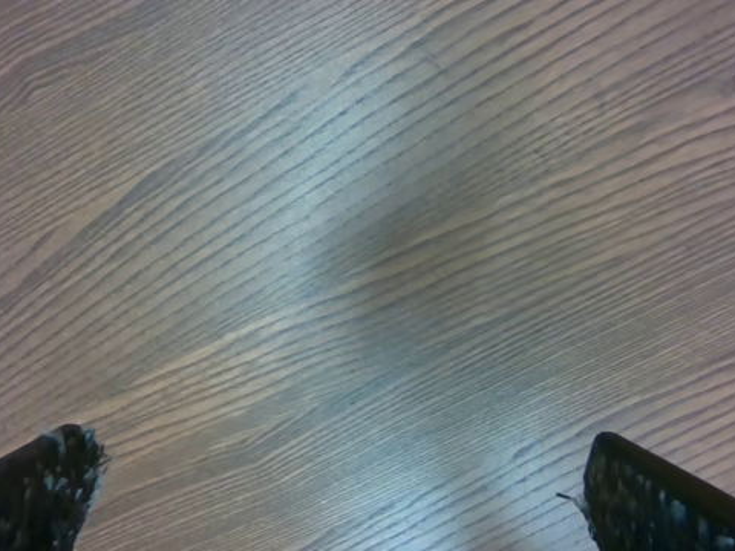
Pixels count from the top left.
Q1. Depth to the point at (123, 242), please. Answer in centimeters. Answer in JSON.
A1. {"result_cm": 33.0}

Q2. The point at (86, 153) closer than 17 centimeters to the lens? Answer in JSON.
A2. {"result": false}

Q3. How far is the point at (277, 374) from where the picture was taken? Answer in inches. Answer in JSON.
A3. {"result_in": 13.5}

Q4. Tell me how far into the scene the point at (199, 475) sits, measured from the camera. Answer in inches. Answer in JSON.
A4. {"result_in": 14.1}

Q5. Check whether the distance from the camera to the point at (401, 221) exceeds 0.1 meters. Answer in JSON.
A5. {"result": true}

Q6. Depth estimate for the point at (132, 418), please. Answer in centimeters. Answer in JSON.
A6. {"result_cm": 35.2}

